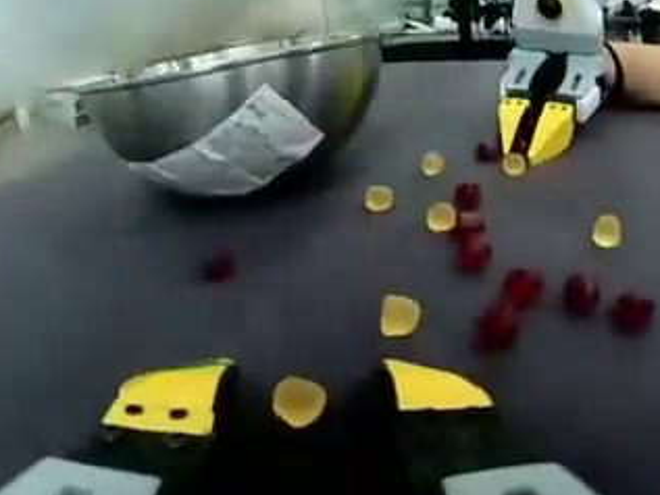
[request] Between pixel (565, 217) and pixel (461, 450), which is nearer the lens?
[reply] Pixel (461, 450)
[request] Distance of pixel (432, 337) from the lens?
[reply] 15.3 centimeters
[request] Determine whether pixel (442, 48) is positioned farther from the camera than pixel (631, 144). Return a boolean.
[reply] True
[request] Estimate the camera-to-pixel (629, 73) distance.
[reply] 33.3 centimeters
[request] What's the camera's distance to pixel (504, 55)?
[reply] 113.7 centimeters
